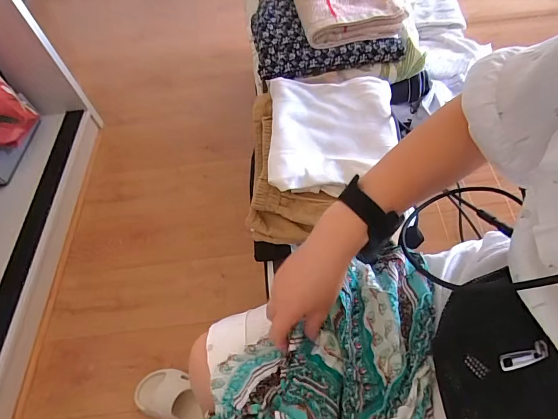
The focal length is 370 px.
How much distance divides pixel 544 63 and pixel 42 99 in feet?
4.857

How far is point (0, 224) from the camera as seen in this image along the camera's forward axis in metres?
1.233

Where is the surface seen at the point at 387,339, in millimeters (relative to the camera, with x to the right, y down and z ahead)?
(118, 142, 391)

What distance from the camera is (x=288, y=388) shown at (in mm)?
391

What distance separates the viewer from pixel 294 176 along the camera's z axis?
499mm

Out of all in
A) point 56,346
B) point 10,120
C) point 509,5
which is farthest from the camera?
point 10,120

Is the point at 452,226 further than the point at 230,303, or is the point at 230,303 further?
the point at 230,303

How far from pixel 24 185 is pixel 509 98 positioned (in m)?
1.412

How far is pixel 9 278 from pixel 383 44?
50.61 inches

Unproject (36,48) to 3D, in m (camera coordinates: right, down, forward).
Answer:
(-0.729, -0.486, 1.186)

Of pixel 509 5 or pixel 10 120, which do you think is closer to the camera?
pixel 509 5

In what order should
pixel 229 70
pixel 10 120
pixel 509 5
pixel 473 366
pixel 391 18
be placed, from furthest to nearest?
pixel 229 70 > pixel 10 120 > pixel 509 5 > pixel 391 18 > pixel 473 366

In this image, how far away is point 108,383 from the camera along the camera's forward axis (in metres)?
0.945

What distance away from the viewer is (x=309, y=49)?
0.592m

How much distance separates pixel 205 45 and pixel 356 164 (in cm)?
140.3

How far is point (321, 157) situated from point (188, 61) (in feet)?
4.418

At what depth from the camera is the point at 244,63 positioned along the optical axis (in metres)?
1.634

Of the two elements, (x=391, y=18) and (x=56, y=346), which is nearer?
(x=391, y=18)

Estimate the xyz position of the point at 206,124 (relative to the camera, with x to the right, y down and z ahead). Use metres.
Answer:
(-0.281, -0.335, 1.479)

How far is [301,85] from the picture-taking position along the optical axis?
57.8 cm

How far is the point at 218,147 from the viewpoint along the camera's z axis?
4.578 feet

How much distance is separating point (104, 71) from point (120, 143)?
371mm

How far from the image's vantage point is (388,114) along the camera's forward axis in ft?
1.763
